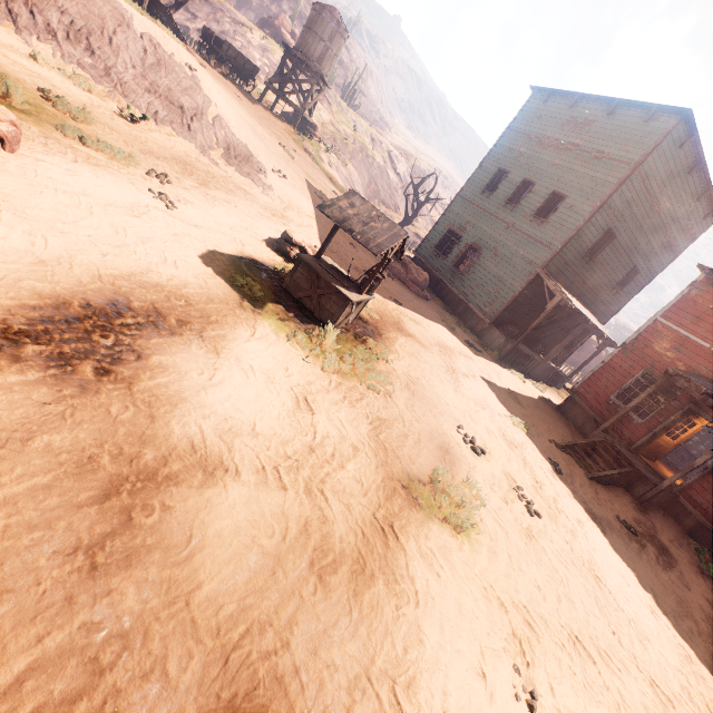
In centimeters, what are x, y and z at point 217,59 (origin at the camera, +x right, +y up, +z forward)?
(-791, 1693, 2033)

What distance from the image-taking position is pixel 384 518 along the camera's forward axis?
12.9 ft

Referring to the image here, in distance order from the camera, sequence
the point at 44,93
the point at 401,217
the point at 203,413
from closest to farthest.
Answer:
1. the point at 203,413
2. the point at 44,93
3. the point at 401,217

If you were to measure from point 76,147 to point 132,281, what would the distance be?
14.4ft

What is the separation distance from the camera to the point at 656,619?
5.95 meters

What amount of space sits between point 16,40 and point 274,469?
14095mm

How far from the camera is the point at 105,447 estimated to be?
2.81m

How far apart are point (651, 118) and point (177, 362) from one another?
1933cm

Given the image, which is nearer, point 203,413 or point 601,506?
point 203,413

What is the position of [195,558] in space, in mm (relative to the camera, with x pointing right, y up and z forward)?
(-1165, -1463, 2580)

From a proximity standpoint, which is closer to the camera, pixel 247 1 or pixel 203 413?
pixel 203 413

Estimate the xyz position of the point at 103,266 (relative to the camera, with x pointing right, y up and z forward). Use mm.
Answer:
(-3216, 1138, 4523)

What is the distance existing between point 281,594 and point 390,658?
992 mm

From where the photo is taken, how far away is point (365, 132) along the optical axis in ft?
142

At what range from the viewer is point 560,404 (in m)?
15.1

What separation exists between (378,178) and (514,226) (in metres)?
25.9

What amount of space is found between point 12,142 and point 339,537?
23.4 ft

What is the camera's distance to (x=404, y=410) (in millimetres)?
6270

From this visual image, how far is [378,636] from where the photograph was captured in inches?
112

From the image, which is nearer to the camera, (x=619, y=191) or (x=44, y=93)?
(x=44, y=93)

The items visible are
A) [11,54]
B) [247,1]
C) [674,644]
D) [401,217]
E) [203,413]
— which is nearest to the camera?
[203,413]

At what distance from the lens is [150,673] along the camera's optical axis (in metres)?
2.01

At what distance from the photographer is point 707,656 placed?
19.6 ft
